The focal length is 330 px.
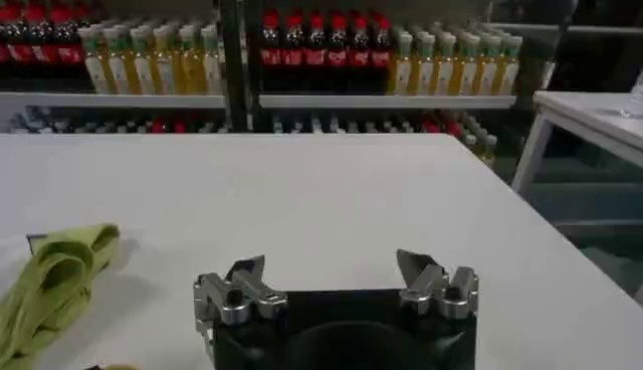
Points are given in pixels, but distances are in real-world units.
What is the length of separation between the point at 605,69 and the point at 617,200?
751mm

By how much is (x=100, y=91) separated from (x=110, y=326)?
105.8cm

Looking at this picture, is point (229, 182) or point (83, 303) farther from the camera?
point (229, 182)

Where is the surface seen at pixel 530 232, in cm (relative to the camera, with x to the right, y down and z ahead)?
(25.0, 5.0, 40.2)

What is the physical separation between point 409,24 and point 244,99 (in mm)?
747

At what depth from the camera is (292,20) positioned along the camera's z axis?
3.371 feet

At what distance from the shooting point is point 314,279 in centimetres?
32.7

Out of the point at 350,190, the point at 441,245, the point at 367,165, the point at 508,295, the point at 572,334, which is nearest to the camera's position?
the point at 572,334

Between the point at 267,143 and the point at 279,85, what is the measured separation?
0.57m

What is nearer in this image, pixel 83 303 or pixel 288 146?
pixel 83 303

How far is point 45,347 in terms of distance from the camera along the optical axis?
253 millimetres

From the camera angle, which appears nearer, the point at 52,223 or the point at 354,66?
the point at 52,223

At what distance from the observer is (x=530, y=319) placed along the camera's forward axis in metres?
0.29

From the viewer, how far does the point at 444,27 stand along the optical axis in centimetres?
122.5

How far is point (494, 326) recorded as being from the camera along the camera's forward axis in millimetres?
285

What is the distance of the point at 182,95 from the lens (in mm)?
1080

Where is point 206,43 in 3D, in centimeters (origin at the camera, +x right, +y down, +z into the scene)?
(-37.3, -46.1, 103.5)

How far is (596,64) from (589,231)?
3.134ft

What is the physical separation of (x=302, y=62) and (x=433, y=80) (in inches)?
17.29

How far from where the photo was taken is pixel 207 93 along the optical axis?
1.09 m

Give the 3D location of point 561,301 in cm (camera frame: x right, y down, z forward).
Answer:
(22.2, 10.3, 31.1)

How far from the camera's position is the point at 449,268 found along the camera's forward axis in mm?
344

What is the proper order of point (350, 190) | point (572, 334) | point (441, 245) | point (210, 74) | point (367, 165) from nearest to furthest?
point (572, 334)
point (441, 245)
point (350, 190)
point (367, 165)
point (210, 74)
